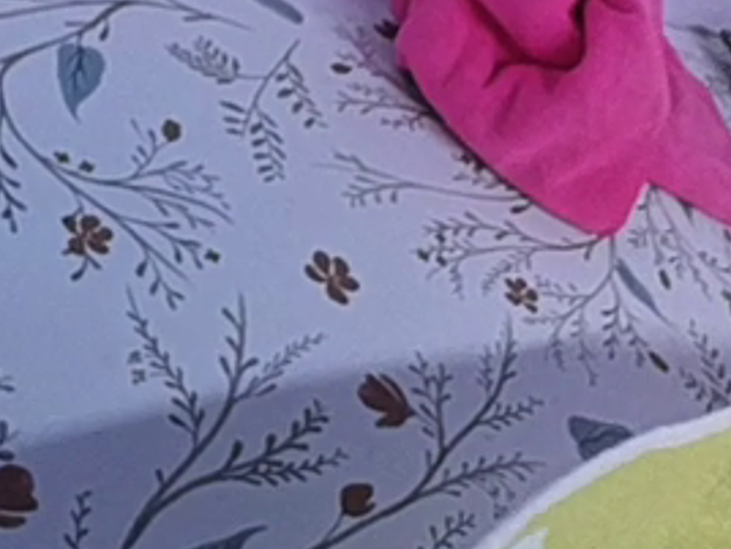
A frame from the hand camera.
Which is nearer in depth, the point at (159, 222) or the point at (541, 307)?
The point at (159, 222)

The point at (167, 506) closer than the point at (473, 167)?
Yes

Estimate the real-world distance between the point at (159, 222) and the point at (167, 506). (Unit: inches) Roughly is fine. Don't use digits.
Three inches

